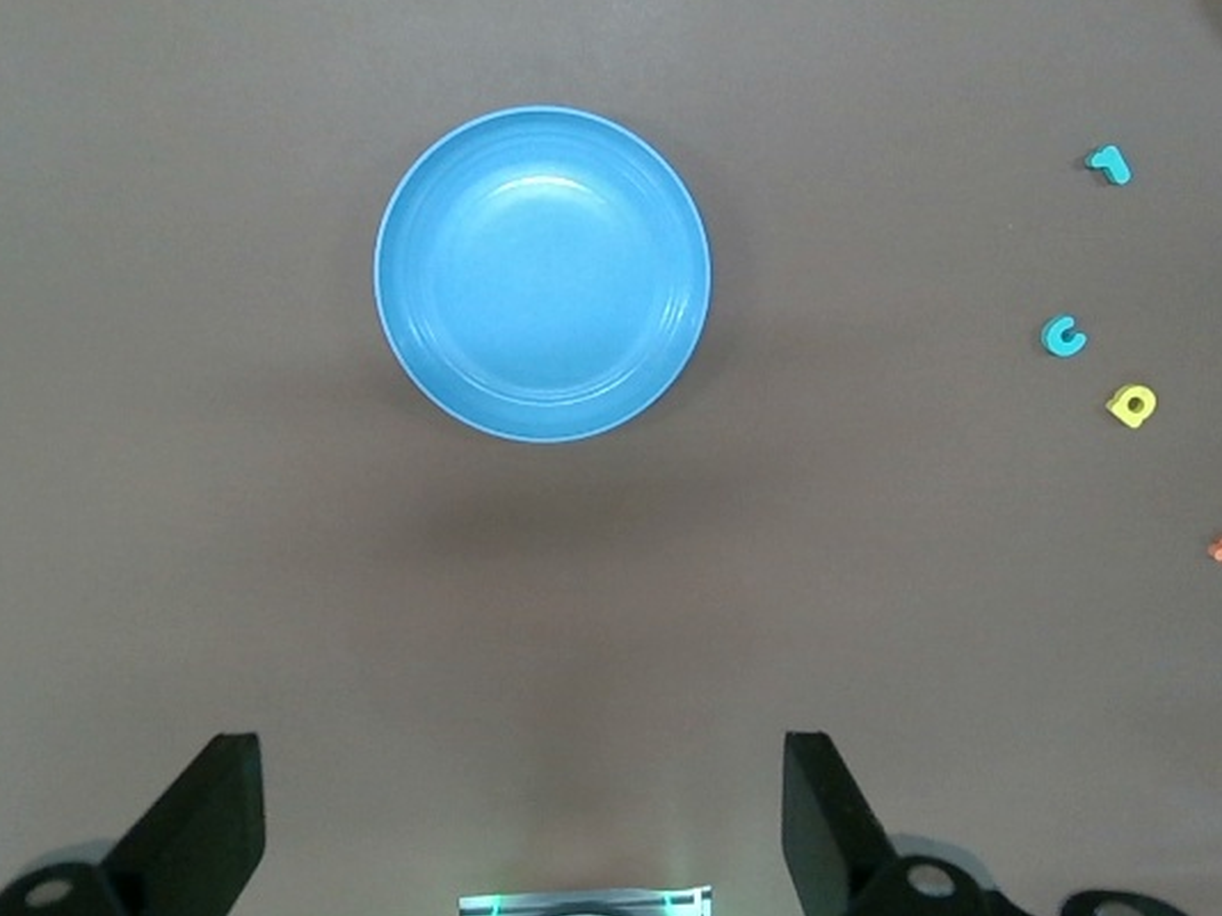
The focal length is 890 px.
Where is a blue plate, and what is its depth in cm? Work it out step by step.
Position in the image: (540, 252)
Endpoints: (375, 274), (709, 274)
Apparent size = 709 - 375 = 334 px
Physical size ~ 19.7 cm
Depth = focal length * physical size / apparent size = 890 * 19.7 / 334 = 52.5 cm
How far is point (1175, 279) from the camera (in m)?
0.551
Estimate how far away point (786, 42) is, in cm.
50.9
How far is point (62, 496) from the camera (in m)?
0.580
